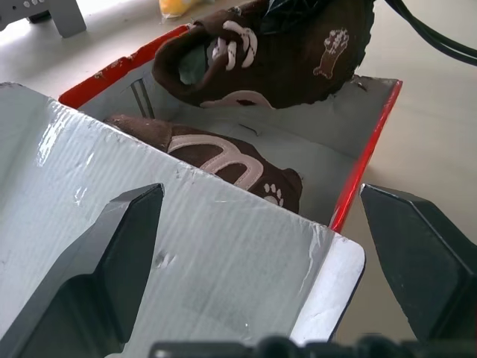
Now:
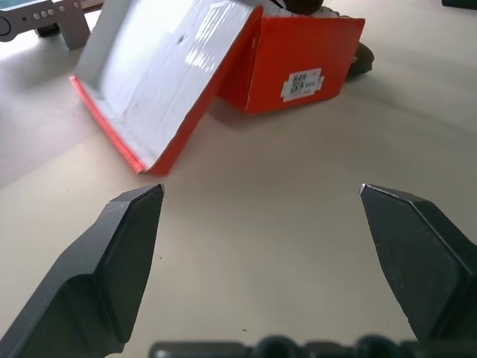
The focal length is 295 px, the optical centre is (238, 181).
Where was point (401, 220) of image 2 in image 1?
on the gripper
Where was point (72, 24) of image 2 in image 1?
[64, 12]
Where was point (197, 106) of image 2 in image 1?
moved
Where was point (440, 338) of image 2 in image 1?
on the gripper
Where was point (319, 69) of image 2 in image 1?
moved
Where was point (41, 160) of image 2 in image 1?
hidden
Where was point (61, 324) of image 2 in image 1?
on the gripper
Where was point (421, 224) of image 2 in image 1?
on the gripper
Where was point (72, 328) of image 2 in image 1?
on the gripper
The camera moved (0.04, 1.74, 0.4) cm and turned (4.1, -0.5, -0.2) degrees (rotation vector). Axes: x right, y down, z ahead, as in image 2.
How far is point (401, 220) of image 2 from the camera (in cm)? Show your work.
In image 1: it moves with the camera, so can't triangulate
Estimated depth ~ 8.0 cm
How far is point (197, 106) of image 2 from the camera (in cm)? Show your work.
In image 1: it moved, so can't triangulate
Estimated depth ~ 21.2 cm
